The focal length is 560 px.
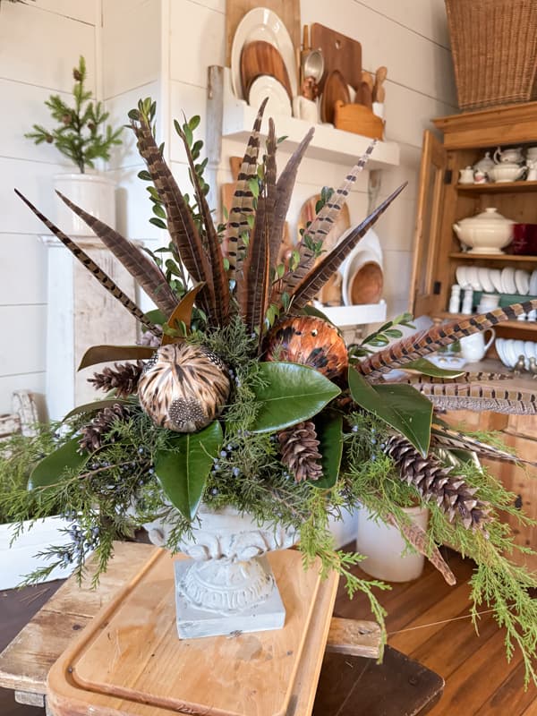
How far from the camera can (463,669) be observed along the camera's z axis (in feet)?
5.56

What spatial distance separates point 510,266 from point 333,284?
0.97m

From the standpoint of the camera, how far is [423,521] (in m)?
2.08

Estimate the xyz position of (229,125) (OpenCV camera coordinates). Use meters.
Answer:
(-0.12, -0.73, 1.74)

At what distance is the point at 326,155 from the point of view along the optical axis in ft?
6.79

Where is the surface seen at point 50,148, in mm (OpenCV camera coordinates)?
(-700, -674, 1787)

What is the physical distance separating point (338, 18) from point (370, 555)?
207 centimetres

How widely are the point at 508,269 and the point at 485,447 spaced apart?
204 cm

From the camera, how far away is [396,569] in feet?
6.96

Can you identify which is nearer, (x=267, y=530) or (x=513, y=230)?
(x=267, y=530)

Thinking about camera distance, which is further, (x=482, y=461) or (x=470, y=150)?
(x=470, y=150)

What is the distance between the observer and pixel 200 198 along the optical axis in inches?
25.5

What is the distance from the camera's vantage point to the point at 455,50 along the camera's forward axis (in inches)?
91.1

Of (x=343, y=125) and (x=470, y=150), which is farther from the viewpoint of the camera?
(x=470, y=150)

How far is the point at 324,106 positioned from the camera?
210cm

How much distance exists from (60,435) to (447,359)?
78.5 inches

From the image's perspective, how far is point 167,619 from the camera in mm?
810

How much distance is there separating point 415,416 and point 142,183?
1429 millimetres

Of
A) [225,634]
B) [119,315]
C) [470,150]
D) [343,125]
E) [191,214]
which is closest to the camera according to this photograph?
[191,214]

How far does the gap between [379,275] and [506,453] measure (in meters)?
1.78

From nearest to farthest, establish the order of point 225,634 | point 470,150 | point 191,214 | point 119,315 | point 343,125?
1. point 191,214
2. point 225,634
3. point 119,315
4. point 343,125
5. point 470,150

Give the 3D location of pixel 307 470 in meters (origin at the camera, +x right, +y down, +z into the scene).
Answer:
(0.04, 0.11, 0.56)

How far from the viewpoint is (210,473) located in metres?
0.61
